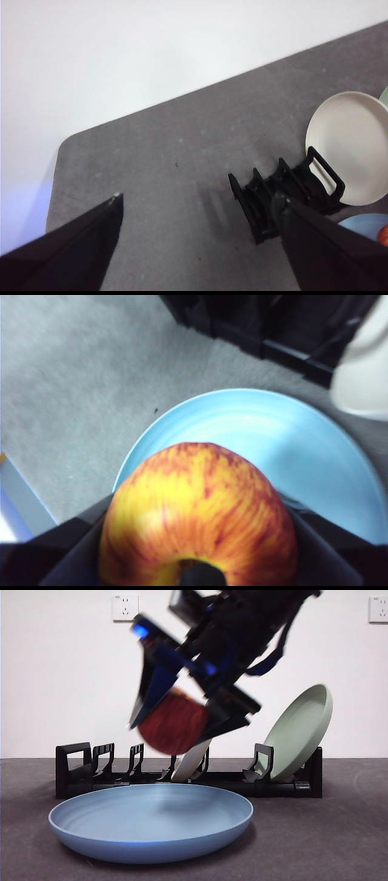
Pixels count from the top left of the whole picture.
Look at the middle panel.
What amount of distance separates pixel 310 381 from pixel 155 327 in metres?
0.172

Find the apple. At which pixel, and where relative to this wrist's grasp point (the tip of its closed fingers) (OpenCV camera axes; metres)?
(197,513), offset (0.000, -0.005, -0.058)

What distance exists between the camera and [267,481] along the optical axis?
9.1 cm

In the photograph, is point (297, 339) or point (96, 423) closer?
point (297, 339)

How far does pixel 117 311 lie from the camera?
322mm

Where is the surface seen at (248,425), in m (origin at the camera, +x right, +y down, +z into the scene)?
(0.041, -0.012, 0.225)

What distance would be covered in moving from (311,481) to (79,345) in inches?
11.75

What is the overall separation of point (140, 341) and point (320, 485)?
229 millimetres

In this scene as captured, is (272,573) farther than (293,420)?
No

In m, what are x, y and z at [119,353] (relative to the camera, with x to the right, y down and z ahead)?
(-0.088, -0.096, 0.304)

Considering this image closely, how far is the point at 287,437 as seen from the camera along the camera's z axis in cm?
21.1

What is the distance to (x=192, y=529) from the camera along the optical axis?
0.247 ft

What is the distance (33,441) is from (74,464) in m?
0.073

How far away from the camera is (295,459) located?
20.8 centimetres

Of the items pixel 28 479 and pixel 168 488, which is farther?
pixel 28 479

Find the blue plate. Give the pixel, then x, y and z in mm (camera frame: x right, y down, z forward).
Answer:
(291, 446), at (71, 5, 209)

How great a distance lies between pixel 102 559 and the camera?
8.5 centimetres

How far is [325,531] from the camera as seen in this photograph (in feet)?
0.299

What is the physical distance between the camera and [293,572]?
0.275ft
